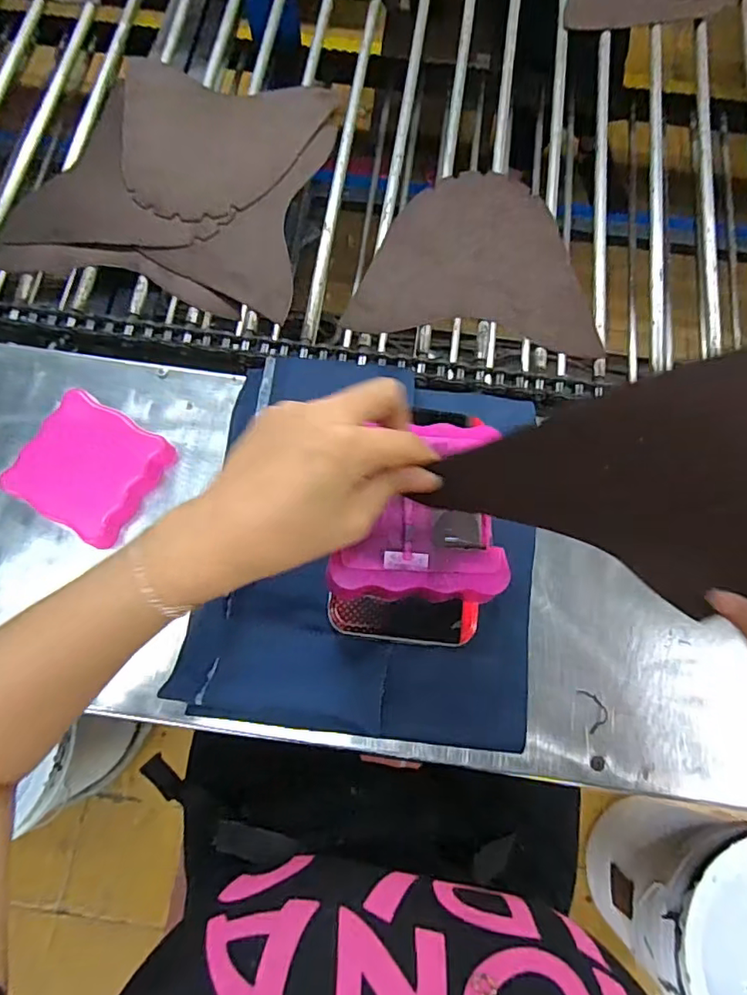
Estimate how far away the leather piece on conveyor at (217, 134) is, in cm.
60.1
